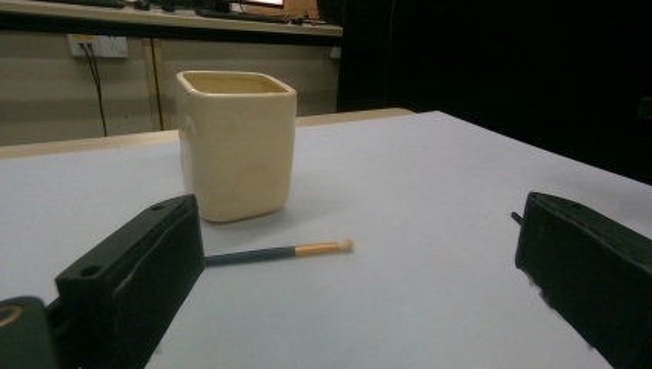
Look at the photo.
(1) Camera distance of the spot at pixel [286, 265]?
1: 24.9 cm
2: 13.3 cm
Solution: 1
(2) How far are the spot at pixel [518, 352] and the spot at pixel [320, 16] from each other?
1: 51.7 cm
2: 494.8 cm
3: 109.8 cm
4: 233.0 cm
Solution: 4
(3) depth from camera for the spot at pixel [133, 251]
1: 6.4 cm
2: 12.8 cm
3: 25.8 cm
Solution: 1
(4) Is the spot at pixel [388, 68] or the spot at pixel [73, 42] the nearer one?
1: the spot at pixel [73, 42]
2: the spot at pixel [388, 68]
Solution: 1
